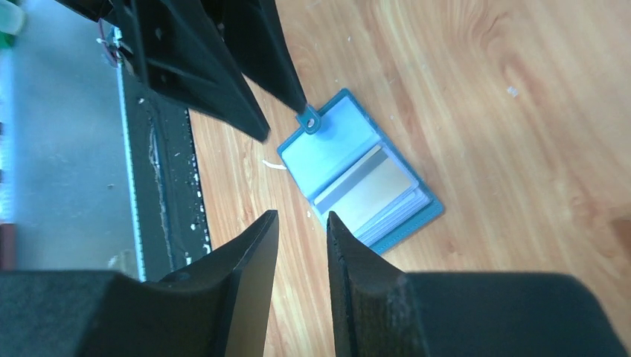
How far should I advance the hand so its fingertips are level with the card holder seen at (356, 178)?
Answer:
116 mm in the pointing direction.
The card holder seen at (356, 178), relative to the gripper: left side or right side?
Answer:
Right, judging by the image.
